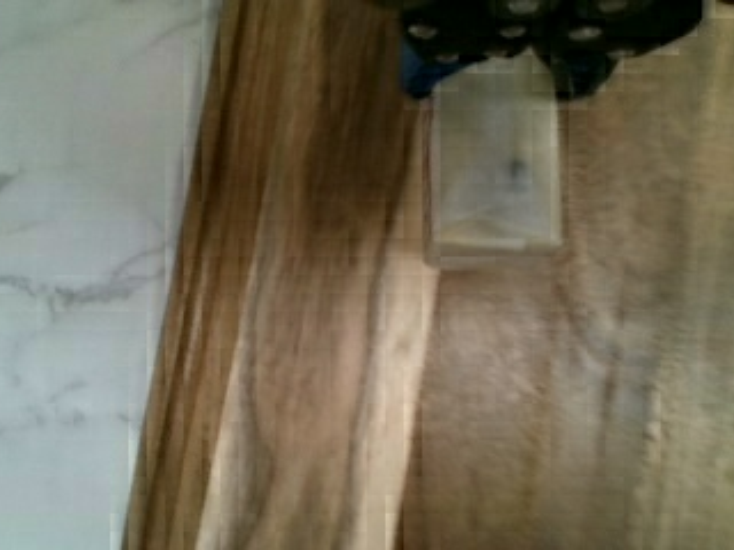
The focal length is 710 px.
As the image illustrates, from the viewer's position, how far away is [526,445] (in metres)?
0.23

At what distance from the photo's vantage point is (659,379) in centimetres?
23.1

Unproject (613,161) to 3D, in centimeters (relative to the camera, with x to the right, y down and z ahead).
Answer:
(8.1, -3.7, 23.5)

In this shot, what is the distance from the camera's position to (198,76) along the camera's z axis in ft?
0.87

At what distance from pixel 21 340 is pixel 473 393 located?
0.17 m

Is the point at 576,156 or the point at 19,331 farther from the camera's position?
the point at 19,331

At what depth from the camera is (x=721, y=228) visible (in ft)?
0.76

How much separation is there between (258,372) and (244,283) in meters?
0.03

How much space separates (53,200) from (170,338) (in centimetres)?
7.6

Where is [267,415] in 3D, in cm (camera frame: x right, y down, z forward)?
(-3.4, 4.8, 24.1)

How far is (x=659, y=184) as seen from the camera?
23.4 cm

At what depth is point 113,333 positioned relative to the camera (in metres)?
0.26

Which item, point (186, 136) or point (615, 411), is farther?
point (186, 136)

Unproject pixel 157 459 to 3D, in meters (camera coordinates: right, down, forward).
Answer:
(-0.072, 0.063, 0.243)

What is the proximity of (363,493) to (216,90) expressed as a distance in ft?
0.49

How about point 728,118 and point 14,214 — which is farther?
point 14,214

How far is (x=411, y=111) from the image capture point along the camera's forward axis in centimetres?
24.2

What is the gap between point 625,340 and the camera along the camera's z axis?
0.23 m

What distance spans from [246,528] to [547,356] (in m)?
0.12

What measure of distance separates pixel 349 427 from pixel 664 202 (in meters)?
0.13

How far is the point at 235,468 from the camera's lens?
24.1 centimetres
